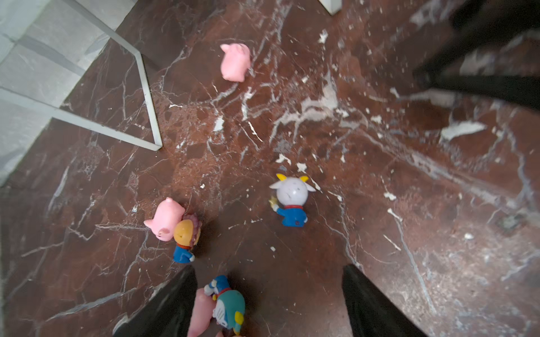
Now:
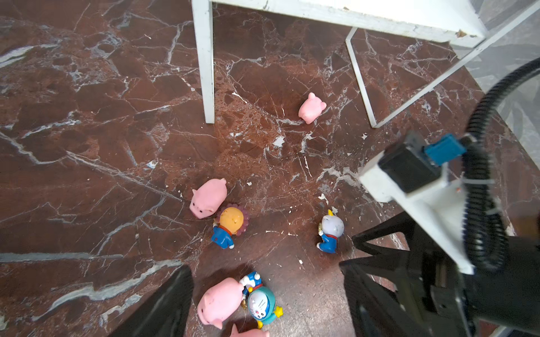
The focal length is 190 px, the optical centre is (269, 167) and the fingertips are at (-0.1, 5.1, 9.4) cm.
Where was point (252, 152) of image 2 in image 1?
[197, 153]
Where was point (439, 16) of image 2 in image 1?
out of view
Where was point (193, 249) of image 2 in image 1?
[175, 268]
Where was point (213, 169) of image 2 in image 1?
[171, 189]
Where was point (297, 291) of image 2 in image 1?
[276, 284]
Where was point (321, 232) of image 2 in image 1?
[275, 207]
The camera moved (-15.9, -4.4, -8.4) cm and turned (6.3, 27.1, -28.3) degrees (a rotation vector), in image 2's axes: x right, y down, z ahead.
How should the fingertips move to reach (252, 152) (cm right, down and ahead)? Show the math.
Match in image 1: (197, 153)
Lens distortion: small
With the camera's turn undone = (197, 153) rotated by (-6.3, -27.1, 28.3) degrees = (85, 102)
Disparity in x = 85 - 252 = -167 px
Pixels from centre = 85 - 269 = -184 px
Depth = (focal length * move right - pixels from centre * move ahead) / disparity = (190 * (-15.9) - (-184) * (-8.4)) / (-167) = (-3021 - 1545.6) / (-167) = -4566.6 / (-167) = 27.3 cm
Right of the camera ~ -2.5 cm
Down from the camera ~ -2.0 cm
Offset = (right, down, depth) - fingertips = (-2.5, -2.0, 27.3) - (-0.1, 5.1, 9.4) = (-2.4, -7.1, 17.9) cm
Between the fingers? no
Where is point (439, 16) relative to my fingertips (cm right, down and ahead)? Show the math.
Match in image 1: out of view, so can't triangulate
Depth by eye ~ 18.5 cm
Right of the camera ~ 16.6 cm
Down from the camera ~ -13.8 cm
Offset = (right, down, depth) - fingertips = (16.6, -13.8, 18.5) - (-0.1, 5.1, 9.4) = (16.7, -18.9, 9.1) cm
Between the fingers? no
